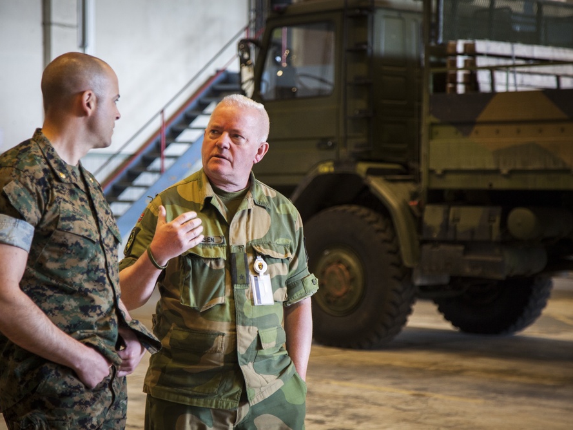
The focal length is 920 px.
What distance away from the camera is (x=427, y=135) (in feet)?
23.3

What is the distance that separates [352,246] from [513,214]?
1442 mm

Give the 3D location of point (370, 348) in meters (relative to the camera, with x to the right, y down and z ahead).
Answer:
(0.71, 1.13, 7.75)

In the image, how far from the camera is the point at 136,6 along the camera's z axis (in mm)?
13314

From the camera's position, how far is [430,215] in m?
7.21

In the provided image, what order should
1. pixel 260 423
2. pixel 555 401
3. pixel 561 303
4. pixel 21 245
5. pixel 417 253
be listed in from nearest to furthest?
1. pixel 21 245
2. pixel 260 423
3. pixel 555 401
4. pixel 417 253
5. pixel 561 303

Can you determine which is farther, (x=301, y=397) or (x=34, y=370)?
(x=301, y=397)

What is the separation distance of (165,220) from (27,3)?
10.1m

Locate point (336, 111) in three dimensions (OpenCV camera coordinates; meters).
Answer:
(0.43, -0.90, 7.99)

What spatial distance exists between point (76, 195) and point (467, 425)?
3.63m

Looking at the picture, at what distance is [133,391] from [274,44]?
3.66 m

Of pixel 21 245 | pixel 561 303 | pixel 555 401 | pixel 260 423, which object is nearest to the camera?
pixel 21 245

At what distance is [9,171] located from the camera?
2.12 m

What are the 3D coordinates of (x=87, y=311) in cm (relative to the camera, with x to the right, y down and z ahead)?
(-48, 23, 220)

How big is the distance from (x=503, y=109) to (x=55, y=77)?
195 inches

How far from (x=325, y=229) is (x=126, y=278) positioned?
5.37 meters

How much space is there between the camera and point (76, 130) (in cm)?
224

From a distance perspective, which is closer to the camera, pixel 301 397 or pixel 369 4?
pixel 301 397

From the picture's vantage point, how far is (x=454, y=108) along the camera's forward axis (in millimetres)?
6923

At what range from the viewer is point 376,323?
7535 mm

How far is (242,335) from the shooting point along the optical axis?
2.61m

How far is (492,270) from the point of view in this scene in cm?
693
